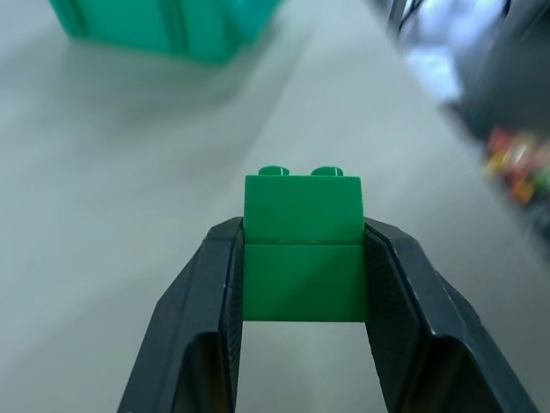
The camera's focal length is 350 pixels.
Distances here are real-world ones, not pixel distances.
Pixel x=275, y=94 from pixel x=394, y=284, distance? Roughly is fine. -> 20 centimeters
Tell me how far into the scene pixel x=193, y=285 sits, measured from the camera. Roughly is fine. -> 6 centimeters
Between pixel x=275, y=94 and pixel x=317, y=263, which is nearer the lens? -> Pixel x=317, y=263
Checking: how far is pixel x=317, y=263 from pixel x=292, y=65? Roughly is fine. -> 21 centimeters
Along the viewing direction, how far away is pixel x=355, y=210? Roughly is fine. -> 9 centimeters
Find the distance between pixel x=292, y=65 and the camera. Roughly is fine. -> 26 centimeters
